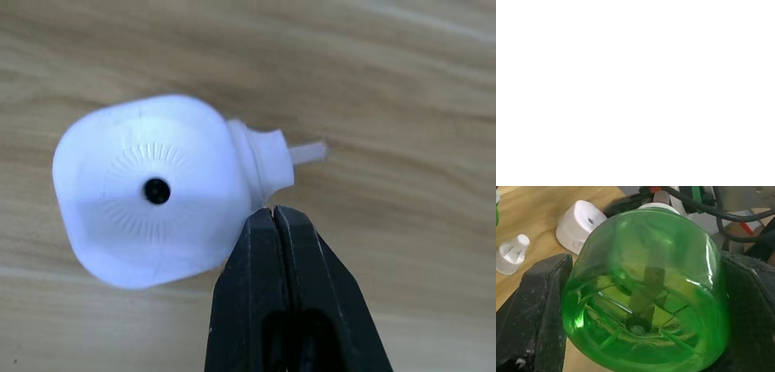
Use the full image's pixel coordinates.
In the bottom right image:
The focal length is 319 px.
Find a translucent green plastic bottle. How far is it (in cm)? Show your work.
Location: (643, 289)
Edge pixels: (562, 293), (725, 293)
Span in the image = 725 - 562 = 163 px
Real span ~ 4.3 cm
Distance from the camera = focal length * real span / span in the image = 319 * 4.3 / 163 = 8.4 cm
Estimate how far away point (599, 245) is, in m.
0.091
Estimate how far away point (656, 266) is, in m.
0.079
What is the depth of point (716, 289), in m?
0.081
